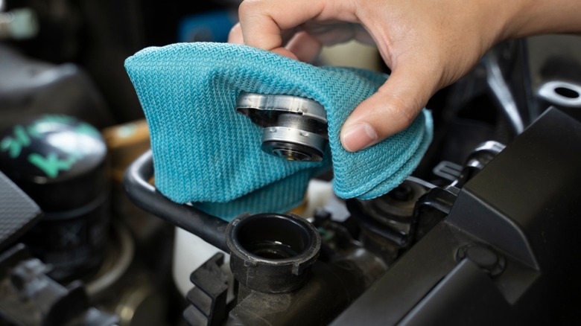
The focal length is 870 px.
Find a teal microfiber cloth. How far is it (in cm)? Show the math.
Location: (232, 141)
Edge pixels: (143, 107), (420, 158)
Apparent span = √((420 - 143)² + (158 - 107)²) = 282 px
Real span ≈ 17.0 cm
Depth = focal length · real span / apparent span = 870 · 17.0 / 282 = 52.4 cm
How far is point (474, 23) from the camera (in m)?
0.60
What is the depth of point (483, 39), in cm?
61.0
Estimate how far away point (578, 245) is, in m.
0.54
